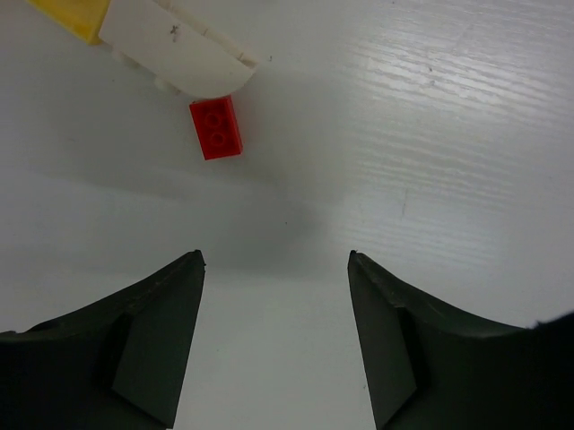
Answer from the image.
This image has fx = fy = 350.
Q1. Guess how far the spot at 202,250 is from the lens. Reply in plain English.
A1. 0.184m or so.

Q2. Guess how far the spot at 437,316 is from the lens. Reply in plain English.
A2. 0.078m or so.

Q3. Guess how far the spot at 21,227 is from the lens. Reply in plain English.
A3. 0.180m or so.

Q4. Guess how far the spot at 45,253 is from the lens. Reply in plain English.
A4. 0.186m or so.

Q5. Guess how far the spot at 526,181 is from the lens. Reply in plain English.
A5. 0.164m or so.

Q6. Guess how far the spot at 304,219 is from the lens. Reply in plain English.
A6. 0.175m or so.

Q7. How far off is the spot at 34,21 from whoever took this picture? Reply in plain English.
A7. Roughly 0.138m from the viewpoint.

Q8. Report the point-to-point distance between the spot at 45,253 and the spot at 437,316. Reply in plain English.
A8. My estimate is 0.196m.

